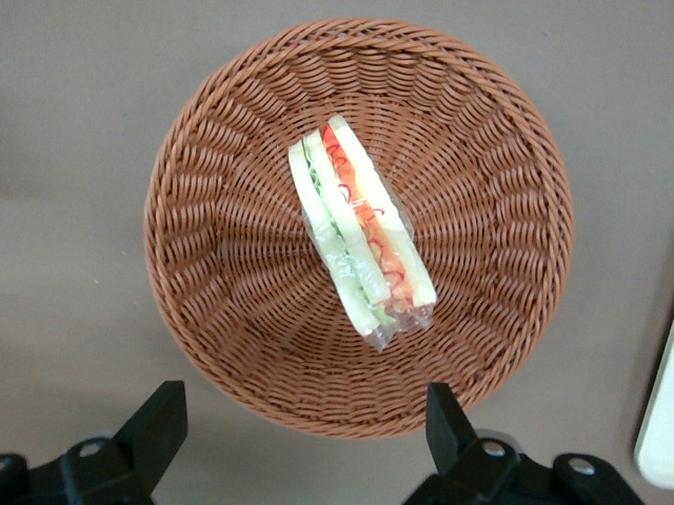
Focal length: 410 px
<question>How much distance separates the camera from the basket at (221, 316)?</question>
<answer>0.323 meters</answer>
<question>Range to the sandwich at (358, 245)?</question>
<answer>0.225 meters</answer>
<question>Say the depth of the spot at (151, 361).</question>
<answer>0.360 meters</answer>
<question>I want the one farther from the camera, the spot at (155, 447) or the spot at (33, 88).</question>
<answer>The spot at (33, 88)</answer>
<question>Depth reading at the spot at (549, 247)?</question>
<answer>0.276 meters</answer>
